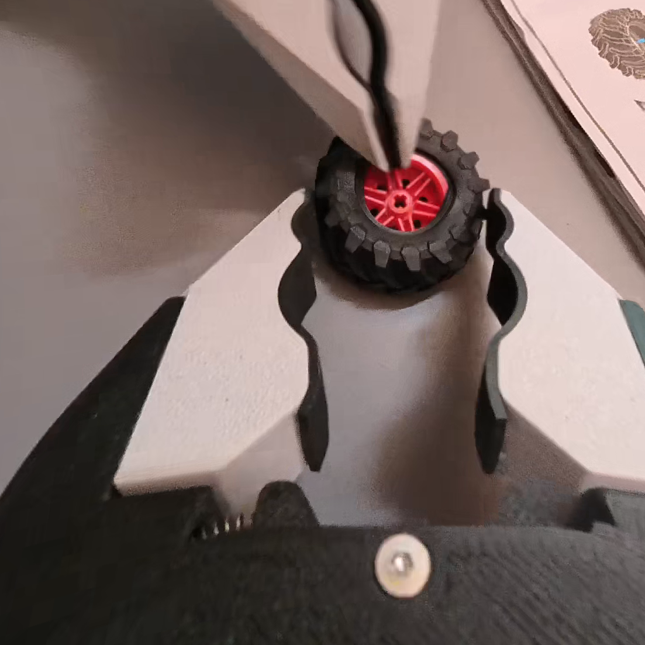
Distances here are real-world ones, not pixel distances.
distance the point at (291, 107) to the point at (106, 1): 100 mm
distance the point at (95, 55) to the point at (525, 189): 182 mm
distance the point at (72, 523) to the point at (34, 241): 143 mm
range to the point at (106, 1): 200 mm
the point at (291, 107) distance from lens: 178 mm
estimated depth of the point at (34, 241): 182 mm
